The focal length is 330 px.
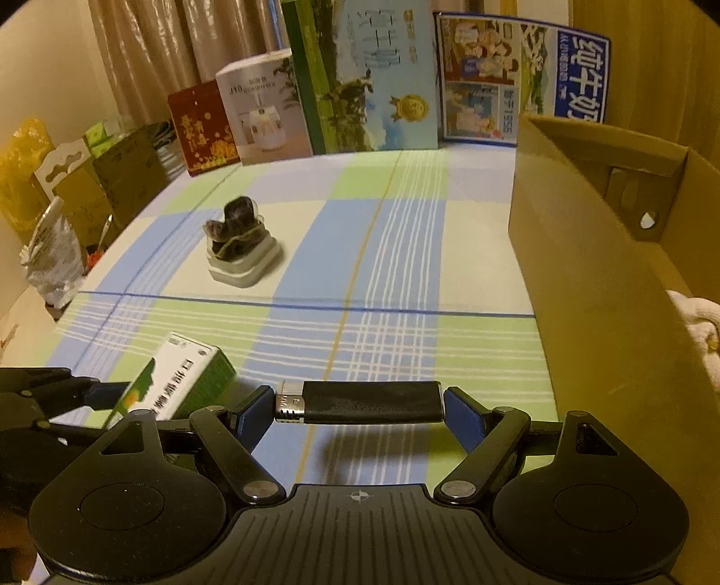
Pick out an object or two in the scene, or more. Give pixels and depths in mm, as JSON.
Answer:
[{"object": "black lighter", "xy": [365, 402], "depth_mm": 138}, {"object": "cardboard box", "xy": [599, 288], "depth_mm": 131}]

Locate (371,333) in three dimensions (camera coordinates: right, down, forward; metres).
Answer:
(0.009, 0.016, 0.254)

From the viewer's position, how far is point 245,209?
29.2cm

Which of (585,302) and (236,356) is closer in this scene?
(585,302)

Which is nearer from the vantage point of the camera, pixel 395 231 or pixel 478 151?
pixel 395 231

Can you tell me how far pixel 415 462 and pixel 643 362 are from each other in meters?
0.137

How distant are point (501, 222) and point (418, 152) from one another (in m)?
0.211

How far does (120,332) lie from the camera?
0.296 m

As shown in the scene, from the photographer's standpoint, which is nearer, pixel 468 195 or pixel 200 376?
pixel 200 376

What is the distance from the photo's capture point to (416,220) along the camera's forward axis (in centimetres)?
34.5

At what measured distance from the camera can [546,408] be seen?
19.1 cm

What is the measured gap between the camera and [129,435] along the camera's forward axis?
6.9 centimetres

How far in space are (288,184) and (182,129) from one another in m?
0.253

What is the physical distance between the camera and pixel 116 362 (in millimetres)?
268

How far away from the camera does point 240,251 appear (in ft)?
0.959

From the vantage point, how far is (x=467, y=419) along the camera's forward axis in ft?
0.373

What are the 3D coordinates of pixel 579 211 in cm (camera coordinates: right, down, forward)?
(11.5, -5.2, 14.3)

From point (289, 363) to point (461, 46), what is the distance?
48.2 cm
